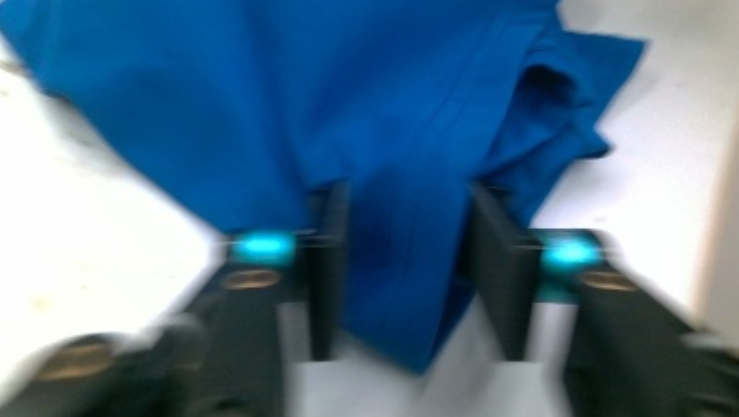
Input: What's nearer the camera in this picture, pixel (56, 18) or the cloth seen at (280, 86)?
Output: cloth seen at (280, 86)
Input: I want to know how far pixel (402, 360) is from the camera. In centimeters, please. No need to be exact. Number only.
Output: 10
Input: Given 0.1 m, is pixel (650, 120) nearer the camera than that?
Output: no
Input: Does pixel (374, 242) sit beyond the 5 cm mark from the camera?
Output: yes
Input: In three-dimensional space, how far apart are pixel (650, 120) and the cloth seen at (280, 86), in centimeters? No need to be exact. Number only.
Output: 13
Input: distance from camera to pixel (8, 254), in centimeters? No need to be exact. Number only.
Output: 12
